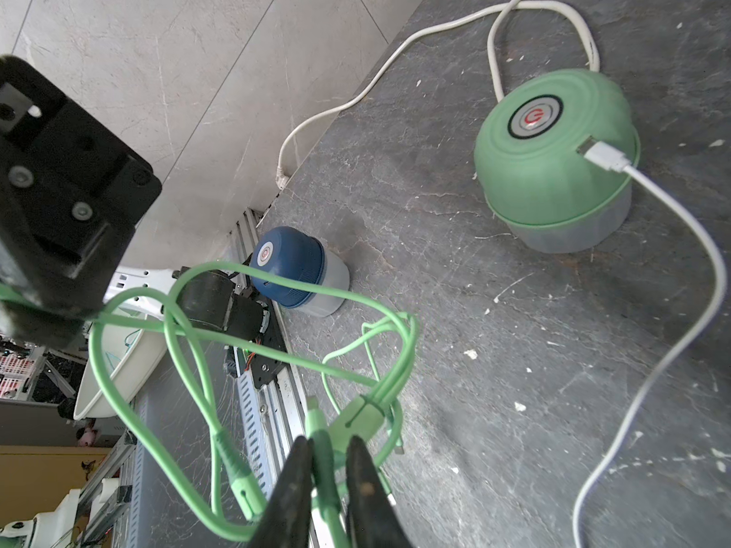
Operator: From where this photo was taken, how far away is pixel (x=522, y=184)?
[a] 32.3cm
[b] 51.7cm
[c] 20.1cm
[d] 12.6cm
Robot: c
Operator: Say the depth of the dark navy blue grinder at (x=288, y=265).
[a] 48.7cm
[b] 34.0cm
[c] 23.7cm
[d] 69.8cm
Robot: b
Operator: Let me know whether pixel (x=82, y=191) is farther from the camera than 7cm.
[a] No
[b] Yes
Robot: b
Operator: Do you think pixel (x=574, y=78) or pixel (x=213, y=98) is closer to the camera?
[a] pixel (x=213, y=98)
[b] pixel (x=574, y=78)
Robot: b
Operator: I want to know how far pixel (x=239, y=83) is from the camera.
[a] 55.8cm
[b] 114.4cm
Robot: a
